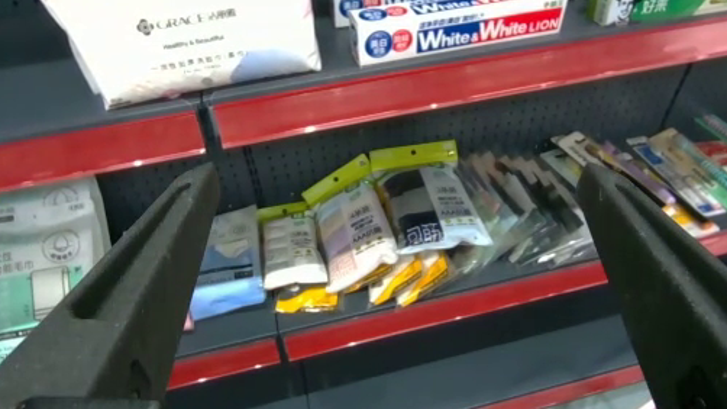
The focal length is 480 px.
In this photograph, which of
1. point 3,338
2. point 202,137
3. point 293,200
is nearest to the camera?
point 202,137

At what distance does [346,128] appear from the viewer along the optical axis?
850 millimetres

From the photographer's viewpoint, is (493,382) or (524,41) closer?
(524,41)

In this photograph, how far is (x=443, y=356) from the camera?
1116 mm

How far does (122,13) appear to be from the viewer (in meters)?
0.377

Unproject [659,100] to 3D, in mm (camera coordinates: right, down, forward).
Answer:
(622, -218, 1014)

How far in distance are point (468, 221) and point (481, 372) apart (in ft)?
1.618

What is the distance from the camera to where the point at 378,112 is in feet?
1.522

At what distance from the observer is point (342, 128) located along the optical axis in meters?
0.850

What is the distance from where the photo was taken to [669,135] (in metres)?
1.040

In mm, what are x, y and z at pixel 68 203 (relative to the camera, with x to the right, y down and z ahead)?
(-474, -1, 755)

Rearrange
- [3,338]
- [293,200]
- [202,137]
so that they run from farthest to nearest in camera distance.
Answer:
1. [293,200]
2. [3,338]
3. [202,137]

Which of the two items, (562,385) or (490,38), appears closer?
(490,38)

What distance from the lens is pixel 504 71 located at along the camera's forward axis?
482 mm

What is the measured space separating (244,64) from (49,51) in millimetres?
271

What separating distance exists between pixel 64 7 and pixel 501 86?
0.394 m

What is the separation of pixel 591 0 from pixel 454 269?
0.412 metres

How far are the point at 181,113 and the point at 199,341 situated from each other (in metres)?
0.433

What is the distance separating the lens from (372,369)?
1099 millimetres

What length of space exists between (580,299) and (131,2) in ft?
3.655

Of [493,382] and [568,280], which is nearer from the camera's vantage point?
[568,280]

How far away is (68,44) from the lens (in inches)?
21.33

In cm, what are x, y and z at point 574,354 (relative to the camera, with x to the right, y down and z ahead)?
(47.6, 34.2, 110.1)
